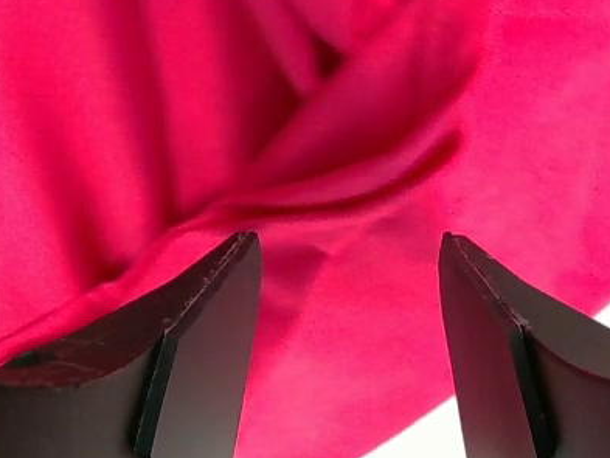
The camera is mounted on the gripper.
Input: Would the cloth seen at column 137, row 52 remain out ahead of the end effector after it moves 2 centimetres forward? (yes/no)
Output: yes
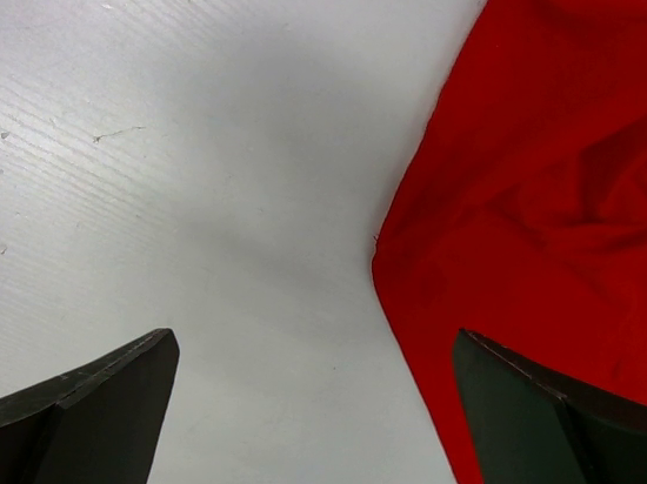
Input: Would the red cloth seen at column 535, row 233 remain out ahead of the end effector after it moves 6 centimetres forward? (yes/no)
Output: yes
